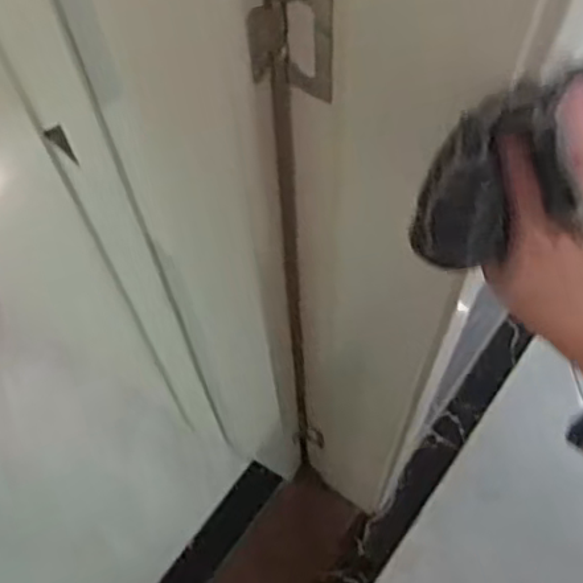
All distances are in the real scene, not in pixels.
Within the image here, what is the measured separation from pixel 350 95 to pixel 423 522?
1149 mm

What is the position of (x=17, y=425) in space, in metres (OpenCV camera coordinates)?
(-0.544, 0.265, 1.593)

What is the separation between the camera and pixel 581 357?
492 mm

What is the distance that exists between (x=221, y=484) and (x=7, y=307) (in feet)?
1.842

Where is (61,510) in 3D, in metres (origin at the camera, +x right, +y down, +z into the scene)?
(-0.445, 0.424, 1.552)

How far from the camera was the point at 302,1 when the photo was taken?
0.482m

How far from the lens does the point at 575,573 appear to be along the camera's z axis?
1.437m

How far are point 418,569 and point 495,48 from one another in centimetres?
125.4

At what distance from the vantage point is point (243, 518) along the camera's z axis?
1505mm

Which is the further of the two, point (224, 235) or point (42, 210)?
point (42, 210)

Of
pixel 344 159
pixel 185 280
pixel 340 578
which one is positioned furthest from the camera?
pixel 340 578

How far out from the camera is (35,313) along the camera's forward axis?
160.9 cm

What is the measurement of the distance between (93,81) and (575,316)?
400mm

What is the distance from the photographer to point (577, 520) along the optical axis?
1.471 meters

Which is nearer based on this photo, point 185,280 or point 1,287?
point 185,280

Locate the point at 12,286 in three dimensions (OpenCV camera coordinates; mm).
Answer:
(-561, -11, 1602)

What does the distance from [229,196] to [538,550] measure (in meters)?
1.104

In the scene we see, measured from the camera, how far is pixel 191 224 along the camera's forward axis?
0.742 m

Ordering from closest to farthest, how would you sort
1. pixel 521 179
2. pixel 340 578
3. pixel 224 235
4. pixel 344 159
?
pixel 521 179 → pixel 344 159 → pixel 224 235 → pixel 340 578

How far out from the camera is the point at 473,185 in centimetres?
42.0

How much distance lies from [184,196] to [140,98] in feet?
0.407

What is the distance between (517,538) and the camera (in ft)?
4.814

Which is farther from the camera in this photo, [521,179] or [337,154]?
[337,154]
